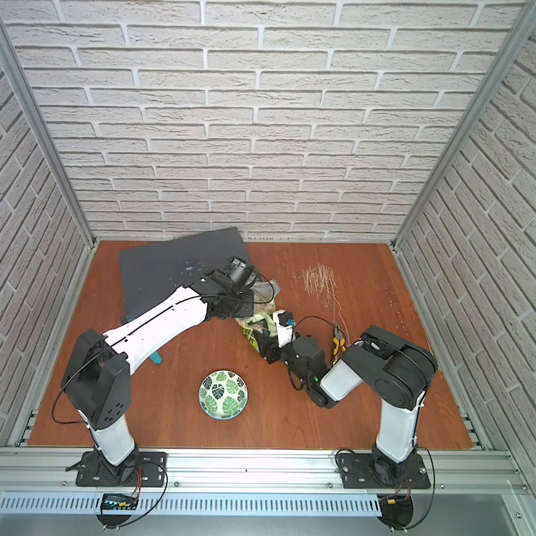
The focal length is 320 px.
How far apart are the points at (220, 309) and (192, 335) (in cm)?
38.6
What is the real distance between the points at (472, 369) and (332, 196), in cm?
65.9
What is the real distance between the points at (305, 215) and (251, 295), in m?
0.544
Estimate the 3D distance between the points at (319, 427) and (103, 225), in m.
0.990
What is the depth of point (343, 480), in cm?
74.1
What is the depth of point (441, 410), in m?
0.846
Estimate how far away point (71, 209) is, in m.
1.118
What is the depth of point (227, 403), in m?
0.846
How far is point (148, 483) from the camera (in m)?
0.734
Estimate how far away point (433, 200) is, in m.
1.069
